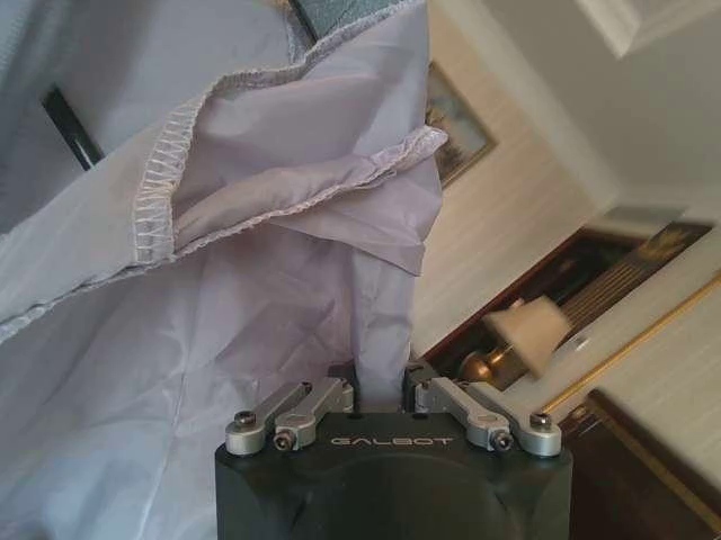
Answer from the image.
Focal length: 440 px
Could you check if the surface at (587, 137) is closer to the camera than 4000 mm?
yes

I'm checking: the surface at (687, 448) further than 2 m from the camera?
no

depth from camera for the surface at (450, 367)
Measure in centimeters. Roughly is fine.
Its depth is about 360 cm.

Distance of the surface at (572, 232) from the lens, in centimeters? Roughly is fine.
It's about 358 cm away.

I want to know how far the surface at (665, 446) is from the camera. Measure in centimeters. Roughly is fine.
The depth is 150 cm.

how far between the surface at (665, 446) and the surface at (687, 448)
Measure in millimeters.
~81 mm

